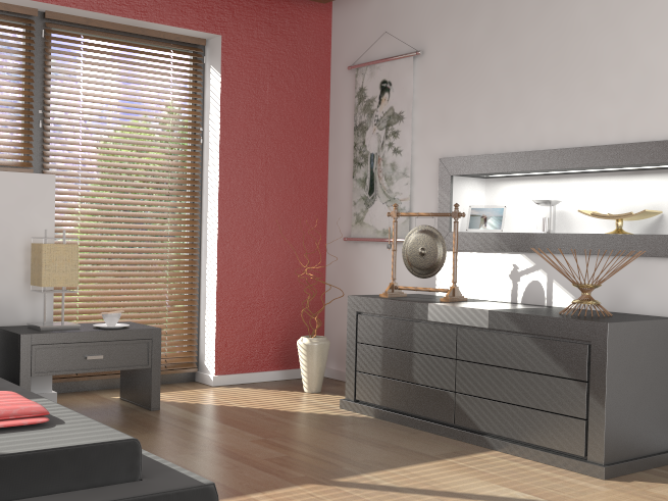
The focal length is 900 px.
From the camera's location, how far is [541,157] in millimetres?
4434

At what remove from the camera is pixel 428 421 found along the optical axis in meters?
4.25

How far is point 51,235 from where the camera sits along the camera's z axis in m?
4.82

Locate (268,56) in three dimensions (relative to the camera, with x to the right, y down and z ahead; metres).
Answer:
(-0.40, -1.20, 5.67)

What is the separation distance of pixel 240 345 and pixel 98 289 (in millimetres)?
915

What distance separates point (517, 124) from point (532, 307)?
1.01 meters

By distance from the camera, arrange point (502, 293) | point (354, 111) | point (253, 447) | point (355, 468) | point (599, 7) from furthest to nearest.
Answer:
point (354, 111), point (502, 293), point (599, 7), point (253, 447), point (355, 468)

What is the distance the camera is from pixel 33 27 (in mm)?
5035

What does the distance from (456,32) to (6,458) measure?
344 cm

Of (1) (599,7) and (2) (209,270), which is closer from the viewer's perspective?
(1) (599,7)

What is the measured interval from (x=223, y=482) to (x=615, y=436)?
1.52 m

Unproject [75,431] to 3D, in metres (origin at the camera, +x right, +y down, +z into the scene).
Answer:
(-0.77, 0.54, 2.75)

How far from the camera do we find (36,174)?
4.77 meters

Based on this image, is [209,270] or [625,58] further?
[209,270]

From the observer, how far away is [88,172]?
17.3 feet

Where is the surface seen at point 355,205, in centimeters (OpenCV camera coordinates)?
(14, -28, 568)

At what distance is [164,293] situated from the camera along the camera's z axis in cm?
549

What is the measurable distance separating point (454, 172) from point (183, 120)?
1752mm

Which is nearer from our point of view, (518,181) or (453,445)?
(453,445)

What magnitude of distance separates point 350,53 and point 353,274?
1.41 m

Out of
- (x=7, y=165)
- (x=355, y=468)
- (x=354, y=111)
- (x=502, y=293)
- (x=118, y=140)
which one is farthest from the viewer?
(x=354, y=111)

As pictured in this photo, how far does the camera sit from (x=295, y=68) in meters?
5.78

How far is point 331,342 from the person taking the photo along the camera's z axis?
590 centimetres
